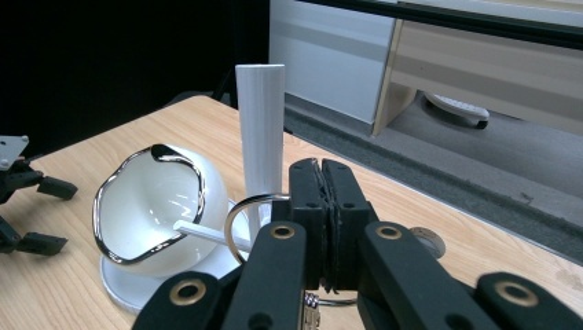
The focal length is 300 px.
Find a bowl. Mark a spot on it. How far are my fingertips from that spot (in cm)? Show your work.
Where the fingertips would meet: at (314, 182), depth ~ 11.2 cm
Bowl: at (162, 189), depth ~ 35.1 cm
Ahead = object depth - fingertip depth = 35.1 - 11.2 = 23.9 cm
Right of the fingertips ~ -15.9 cm
Down from the fingertips ~ 2.2 cm
Straight-line distance = sqrt(ahead**2 + right**2 + down**2) = sqrt(23.9**2 + (-15.9)**2 + 2.2**2) = 28.8 cm
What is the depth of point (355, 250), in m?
0.080
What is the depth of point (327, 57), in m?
1.580
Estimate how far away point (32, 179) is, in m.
0.378
